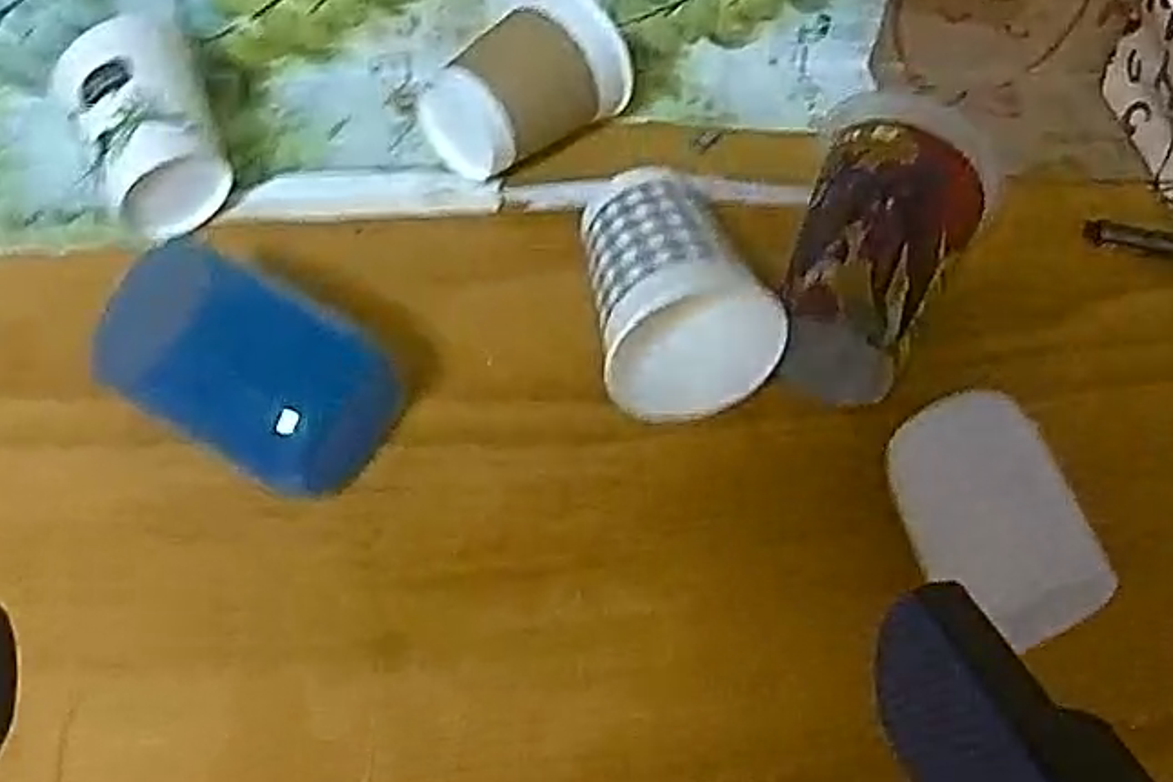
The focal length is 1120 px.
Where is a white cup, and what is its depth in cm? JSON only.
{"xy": [131, 93], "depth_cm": 46.9}
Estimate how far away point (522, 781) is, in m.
0.340
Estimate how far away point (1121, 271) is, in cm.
48.1
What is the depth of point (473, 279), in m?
0.480
